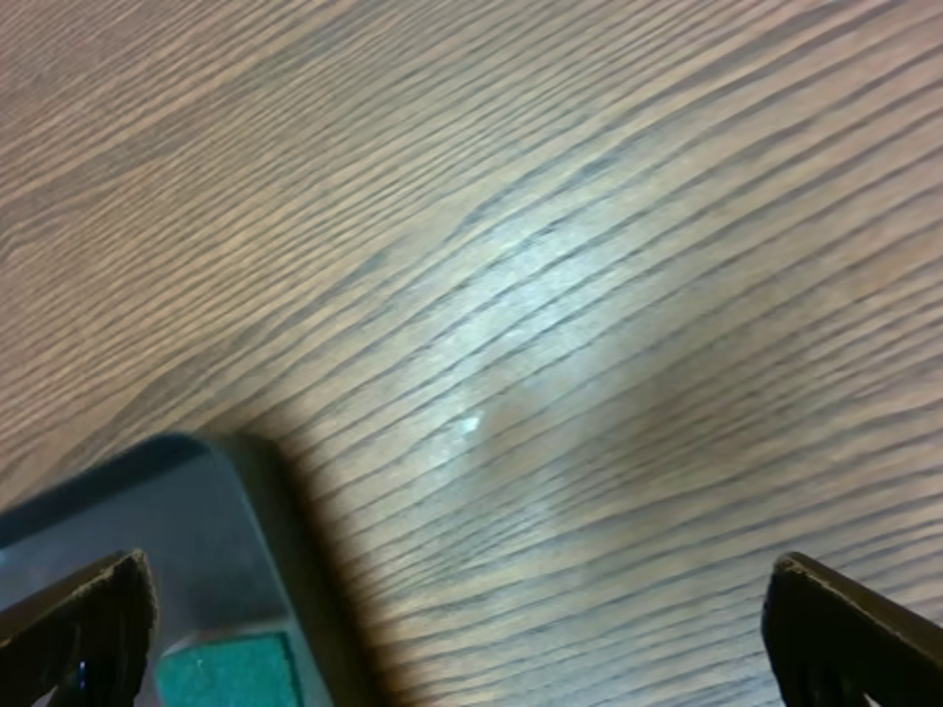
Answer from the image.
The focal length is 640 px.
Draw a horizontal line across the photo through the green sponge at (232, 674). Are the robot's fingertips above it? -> Yes.
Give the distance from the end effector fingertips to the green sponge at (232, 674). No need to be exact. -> My estimate: 8 in.
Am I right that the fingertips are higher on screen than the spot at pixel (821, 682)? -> Yes.
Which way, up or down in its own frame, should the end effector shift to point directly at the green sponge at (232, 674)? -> Go down.
